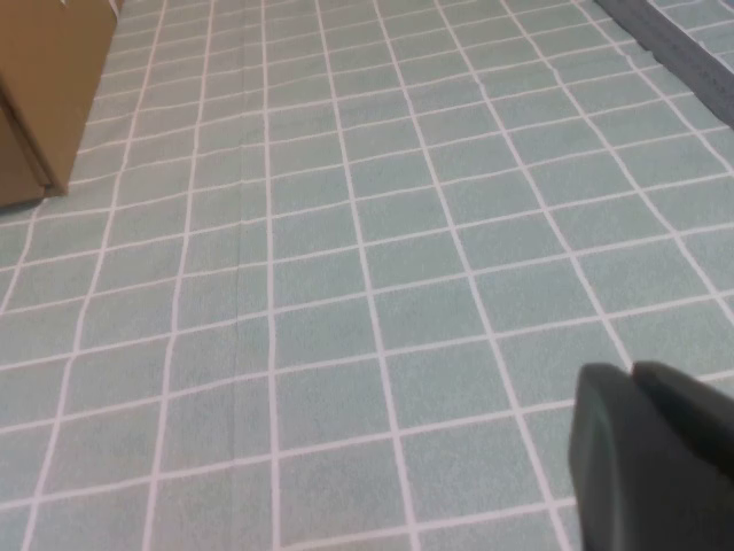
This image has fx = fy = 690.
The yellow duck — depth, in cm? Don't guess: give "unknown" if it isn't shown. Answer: unknown
camera to the point at x=380, y=355 distance pls
(in cm) Answer: roughly 30.4 centimetres
Locate the box and estimate the distance from the camera (cm). Don't guess: give "unknown" if it isn't shown. Answer: x=47, y=82, 45.1 centimetres
How far apart, point to point, are the point at x=733, y=311 and the point at x=543, y=28, in cm? Answer: roughly 30.8 centimetres
